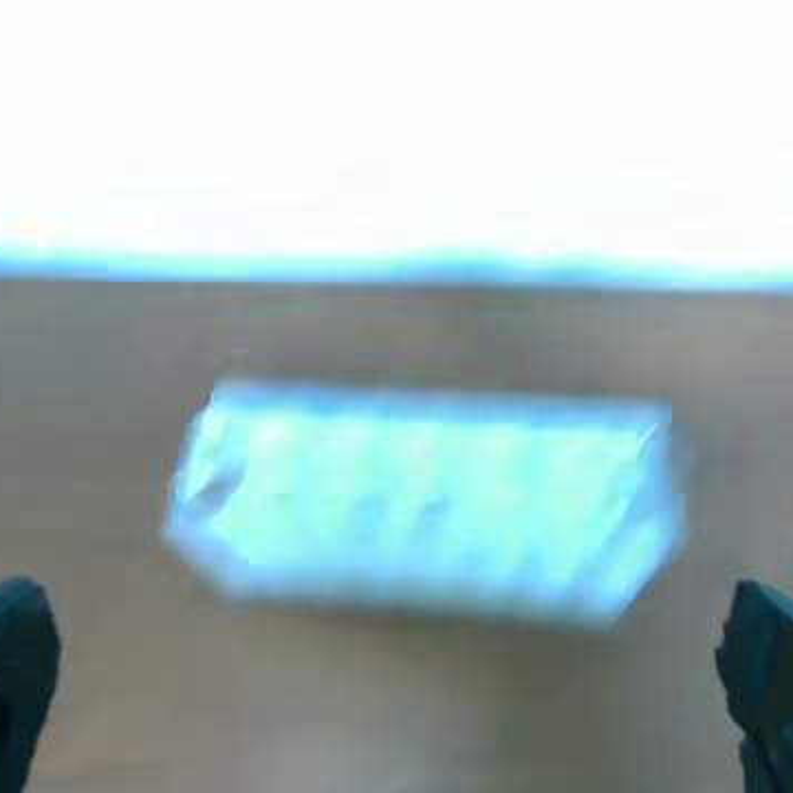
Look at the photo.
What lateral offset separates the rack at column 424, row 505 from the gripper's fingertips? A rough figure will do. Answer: 3 millimeters to the right
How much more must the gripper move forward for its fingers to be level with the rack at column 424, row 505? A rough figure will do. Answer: 130 millimeters
